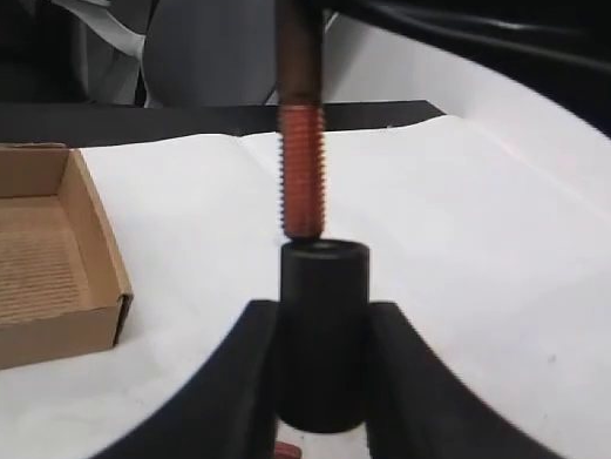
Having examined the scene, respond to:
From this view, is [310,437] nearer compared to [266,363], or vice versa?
[266,363]

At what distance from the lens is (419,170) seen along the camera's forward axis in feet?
2.094

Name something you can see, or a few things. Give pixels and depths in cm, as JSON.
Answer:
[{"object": "black sleeve", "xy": [325, 330], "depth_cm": 10.4}, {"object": "copper-coloured bolt", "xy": [300, 164], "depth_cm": 11.4}, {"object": "box", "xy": [9, 248], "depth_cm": 37.2}]

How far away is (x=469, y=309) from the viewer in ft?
1.506

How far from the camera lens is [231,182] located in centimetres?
50.8

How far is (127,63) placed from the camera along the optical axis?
1.573 meters

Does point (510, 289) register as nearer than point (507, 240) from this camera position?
Yes

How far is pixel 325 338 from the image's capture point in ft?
0.343

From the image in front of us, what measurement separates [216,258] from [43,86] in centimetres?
177.6

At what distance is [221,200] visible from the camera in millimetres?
482

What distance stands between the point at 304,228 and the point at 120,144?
1.408ft

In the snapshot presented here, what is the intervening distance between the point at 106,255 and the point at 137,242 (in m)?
0.072

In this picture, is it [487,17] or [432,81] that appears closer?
[487,17]

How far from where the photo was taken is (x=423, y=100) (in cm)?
85.1

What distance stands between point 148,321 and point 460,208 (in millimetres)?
355

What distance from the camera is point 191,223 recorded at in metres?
0.445

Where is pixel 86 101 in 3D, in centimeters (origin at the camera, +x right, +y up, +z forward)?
(-69.6, 40.7, 183.4)

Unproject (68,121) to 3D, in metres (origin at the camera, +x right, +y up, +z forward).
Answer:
(-0.211, 0.096, 0.516)
